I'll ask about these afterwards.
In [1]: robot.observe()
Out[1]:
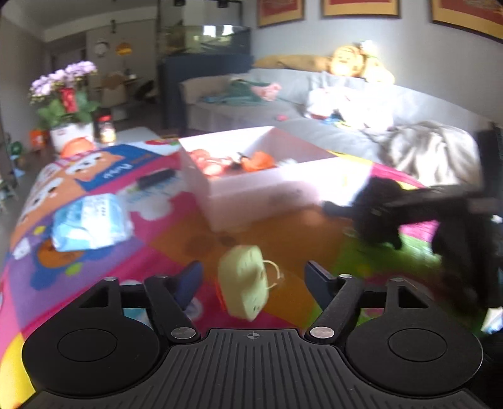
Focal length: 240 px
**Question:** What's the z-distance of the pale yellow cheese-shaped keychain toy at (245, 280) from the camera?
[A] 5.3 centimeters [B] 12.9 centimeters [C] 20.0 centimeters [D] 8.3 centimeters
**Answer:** [B]

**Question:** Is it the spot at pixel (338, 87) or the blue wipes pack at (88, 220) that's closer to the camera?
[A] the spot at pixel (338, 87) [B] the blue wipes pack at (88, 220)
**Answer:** [B]

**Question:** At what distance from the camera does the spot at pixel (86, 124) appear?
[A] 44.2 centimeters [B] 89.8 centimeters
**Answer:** [B]

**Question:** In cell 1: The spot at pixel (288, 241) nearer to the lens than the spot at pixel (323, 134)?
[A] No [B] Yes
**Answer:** [B]

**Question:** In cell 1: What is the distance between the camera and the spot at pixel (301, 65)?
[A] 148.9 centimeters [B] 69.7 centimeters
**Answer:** [A]

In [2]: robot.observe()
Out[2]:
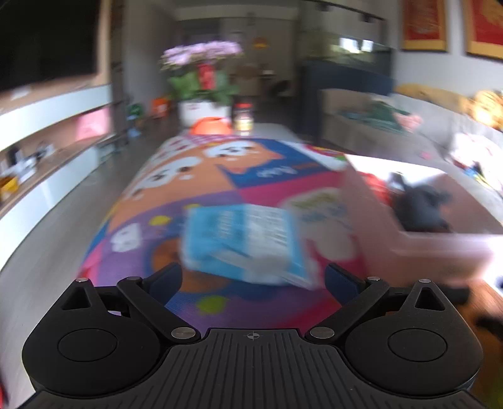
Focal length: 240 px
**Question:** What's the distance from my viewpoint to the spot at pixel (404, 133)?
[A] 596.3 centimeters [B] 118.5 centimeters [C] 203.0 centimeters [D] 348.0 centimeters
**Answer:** [B]

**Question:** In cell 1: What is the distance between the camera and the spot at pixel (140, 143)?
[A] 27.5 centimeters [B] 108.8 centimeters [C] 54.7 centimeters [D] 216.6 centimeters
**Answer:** [C]

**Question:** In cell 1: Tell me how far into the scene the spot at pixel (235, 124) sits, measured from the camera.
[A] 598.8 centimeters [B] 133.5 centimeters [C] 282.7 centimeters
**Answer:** [B]

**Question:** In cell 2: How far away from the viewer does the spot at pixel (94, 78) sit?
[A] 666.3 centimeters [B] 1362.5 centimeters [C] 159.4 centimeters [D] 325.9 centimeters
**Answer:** [C]

